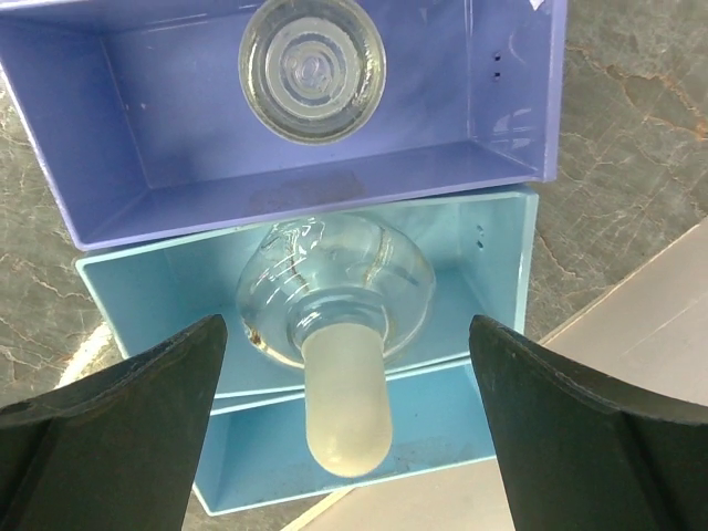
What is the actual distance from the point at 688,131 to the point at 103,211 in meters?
0.29

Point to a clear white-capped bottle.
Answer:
(337,321)

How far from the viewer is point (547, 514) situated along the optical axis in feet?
0.30

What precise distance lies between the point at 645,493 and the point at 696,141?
245mm

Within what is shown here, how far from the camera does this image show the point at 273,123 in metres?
0.12

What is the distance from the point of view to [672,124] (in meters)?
0.23

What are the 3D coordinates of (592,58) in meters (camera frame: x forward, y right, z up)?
(0.207, 0.116, 0.101)

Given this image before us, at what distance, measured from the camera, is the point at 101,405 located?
0.251ft

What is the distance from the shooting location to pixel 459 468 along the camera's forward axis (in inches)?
13.08

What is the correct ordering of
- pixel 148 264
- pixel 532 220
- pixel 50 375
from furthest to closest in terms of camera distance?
pixel 50 375
pixel 148 264
pixel 532 220

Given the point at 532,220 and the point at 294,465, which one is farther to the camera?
the point at 294,465

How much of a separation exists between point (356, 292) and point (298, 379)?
62 mm

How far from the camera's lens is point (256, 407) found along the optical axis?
0.27 metres

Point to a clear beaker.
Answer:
(312, 69)

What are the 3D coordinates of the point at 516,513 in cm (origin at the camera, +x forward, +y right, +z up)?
(11.0, 4.2, -6.3)

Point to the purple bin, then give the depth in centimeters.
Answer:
[111,210], 16.6 centimeters

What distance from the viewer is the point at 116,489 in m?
0.08

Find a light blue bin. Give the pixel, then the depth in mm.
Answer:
(498, 254), 185 mm

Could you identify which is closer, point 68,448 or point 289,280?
point 68,448

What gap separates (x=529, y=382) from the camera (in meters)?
0.10

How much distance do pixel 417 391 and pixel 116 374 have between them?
0.20m
